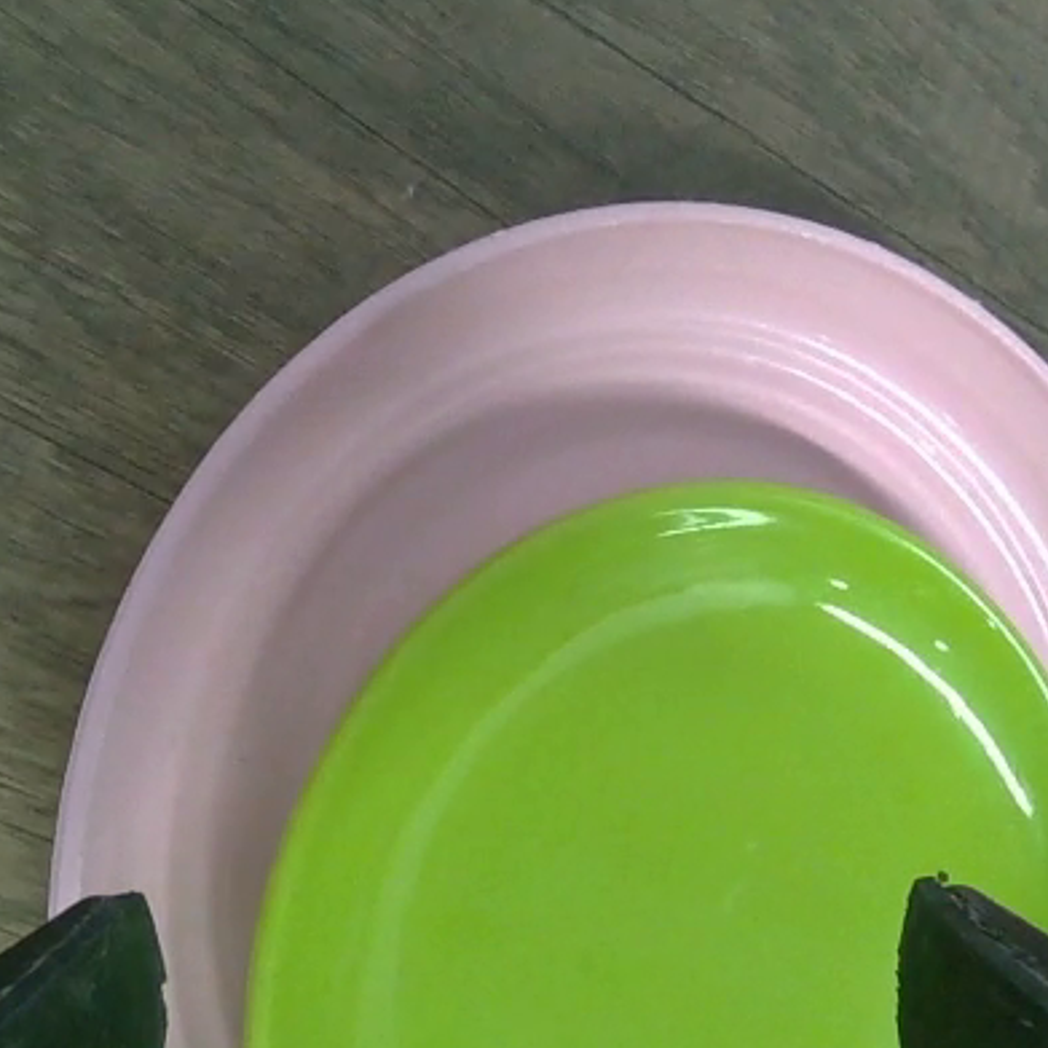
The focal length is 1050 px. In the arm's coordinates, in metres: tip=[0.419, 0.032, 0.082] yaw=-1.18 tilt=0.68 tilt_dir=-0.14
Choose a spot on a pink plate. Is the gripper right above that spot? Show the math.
Pink plate: pixel (593, 355)
Where the gripper would land: (368, 868)
Error right in the image ≈ 0.033 m
Error up in the image ≈ 0.077 m
Image right, in the arm's axes = (cos(yaw), sin(yaw)) = (cos(-1.18), sin(-1.18)) = (0.381, -0.925)
Image up, in the arm's axes = (-sin(yaw), cos(yaw)) = (0.925, 0.381)
Move = error right × image right + error up × image up = 0.033 × (0.381, -0.925) + 0.077 × (0.925, 0.381) = (0.084, -0.001) m
Goal = tip + move = (0.419, 0.032) + (0.084, -0.001) = (0.503, 0.031) m
Length of the move = √(0.084² + (-0.001)²) = 0.084 m
Lined up (within 0.02 m)? 0.084 ≥ 0.02, so no
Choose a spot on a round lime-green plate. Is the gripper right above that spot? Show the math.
Round lime-green plate: pixel (609, 837)
Where the gripper would land: (368, 868)
Error right in the image ≈ 0.041 m
Error up in the image ≈ 0.002 m
Image right, in the arm's axes = (cos(yaw), sin(yaw)) = (cos(-1.18), sin(-1.18)) = (0.381, -0.925)
Image up, in the arm's axes = (-sin(yaw), cos(yaw)) = (0.925, 0.381)
Move = error right × image right + error up × image up = 0.041 × (0.381, -0.925) + 0.002 × (0.925, 0.381) = (0.017, -0.037) m
Goal = tip + move = (0.419, 0.032) + (0.017, -0.037) = (0.436, -0.005) m
Length of the move = √(0.017² + (-0.037)²) = 0.041 m
Lined up (within 0.02 m)? 0.041 ≥ 0.02, so no
